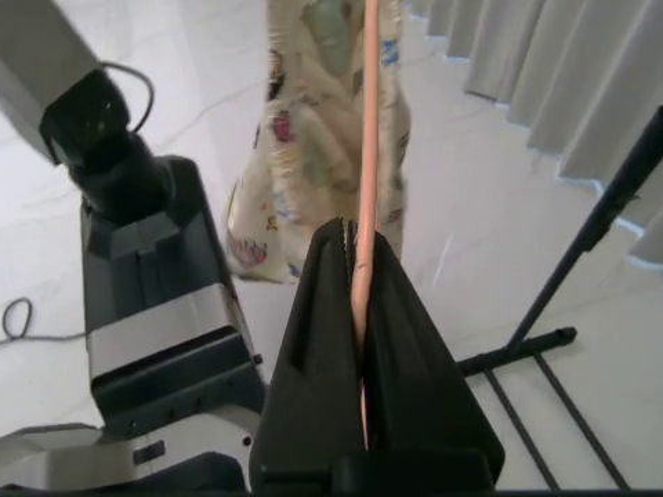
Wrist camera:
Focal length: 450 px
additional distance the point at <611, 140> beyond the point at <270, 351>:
0.25 m.
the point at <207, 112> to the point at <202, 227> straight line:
1.46 m.
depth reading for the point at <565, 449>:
1.03 m.
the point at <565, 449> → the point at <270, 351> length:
0.73 m.
